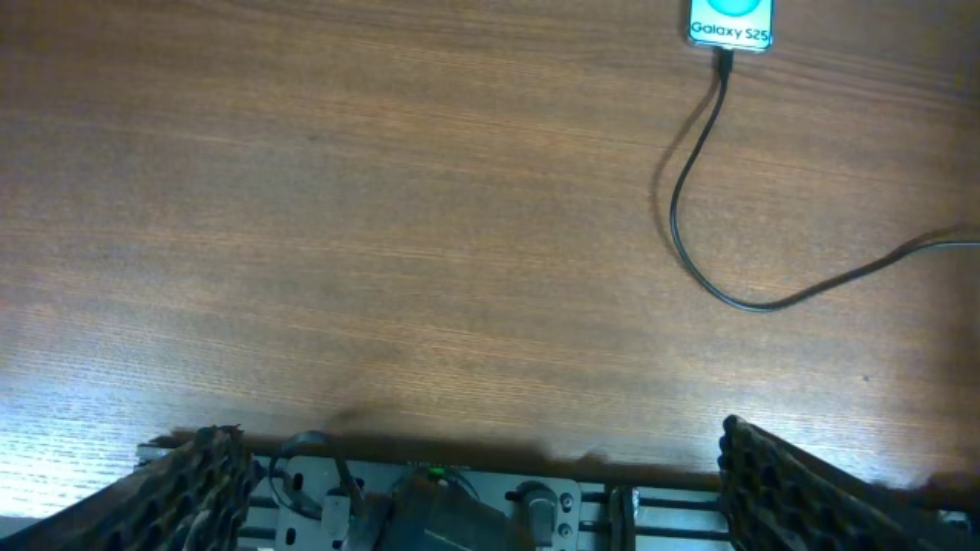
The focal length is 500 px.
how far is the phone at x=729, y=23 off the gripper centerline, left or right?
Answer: Right 19 cm
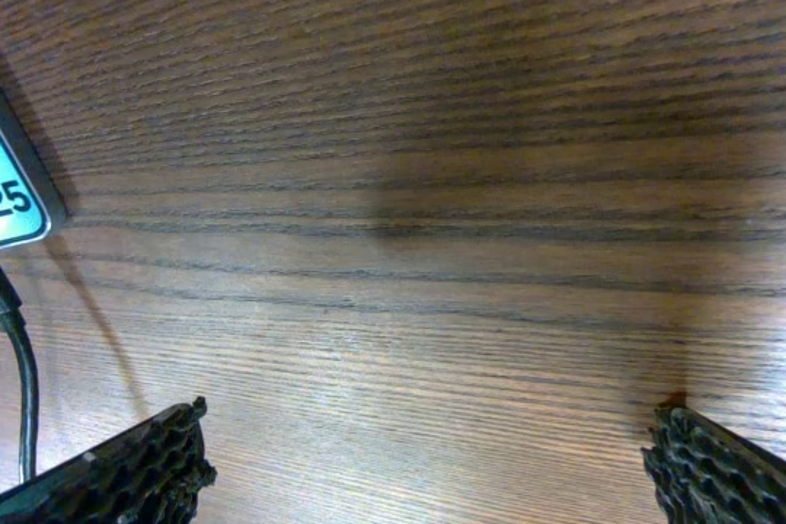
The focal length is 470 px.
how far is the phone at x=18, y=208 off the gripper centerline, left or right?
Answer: Left 12 cm
